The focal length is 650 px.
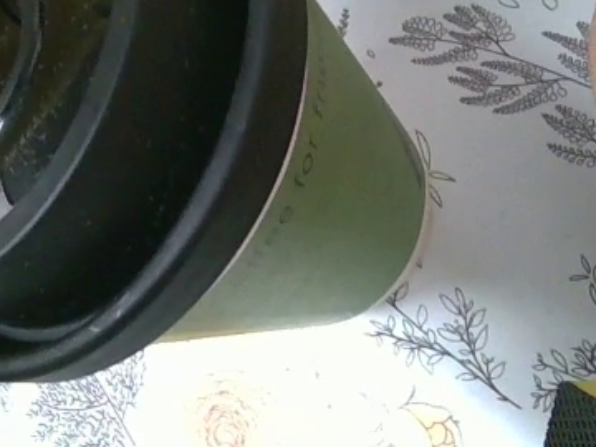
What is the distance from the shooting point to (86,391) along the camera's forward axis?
22.0 centimetres

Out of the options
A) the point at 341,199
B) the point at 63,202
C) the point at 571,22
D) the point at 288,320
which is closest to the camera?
the point at 63,202

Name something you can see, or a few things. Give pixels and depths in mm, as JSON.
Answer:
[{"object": "cup", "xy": [323, 189], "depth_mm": 103}]

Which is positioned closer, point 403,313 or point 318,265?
point 318,265

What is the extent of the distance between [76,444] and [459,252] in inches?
5.58

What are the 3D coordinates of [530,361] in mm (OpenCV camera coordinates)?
(54, 32, 159)

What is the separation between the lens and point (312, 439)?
18.0 centimetres

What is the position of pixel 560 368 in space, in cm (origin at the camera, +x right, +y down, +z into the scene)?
(5.9, 3.3, 15.6)

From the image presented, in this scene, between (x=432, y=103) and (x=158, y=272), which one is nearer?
(x=158, y=272)

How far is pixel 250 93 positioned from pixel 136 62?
1.3 cm

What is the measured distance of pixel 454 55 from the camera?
180 mm

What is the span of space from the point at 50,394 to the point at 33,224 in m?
0.18

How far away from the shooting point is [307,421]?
182 millimetres

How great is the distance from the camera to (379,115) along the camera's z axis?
131 millimetres

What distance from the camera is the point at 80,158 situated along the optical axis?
0.223 ft

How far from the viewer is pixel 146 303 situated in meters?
0.08

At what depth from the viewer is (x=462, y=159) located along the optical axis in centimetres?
17.5

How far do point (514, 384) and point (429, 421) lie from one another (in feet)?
0.07
